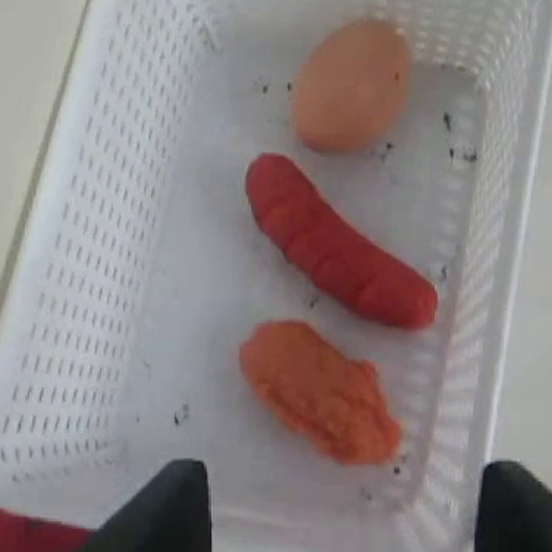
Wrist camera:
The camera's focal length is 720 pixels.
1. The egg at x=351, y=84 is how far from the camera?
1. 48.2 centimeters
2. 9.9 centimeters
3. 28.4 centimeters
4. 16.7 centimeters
3.
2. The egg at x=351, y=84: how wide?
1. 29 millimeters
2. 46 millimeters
2.
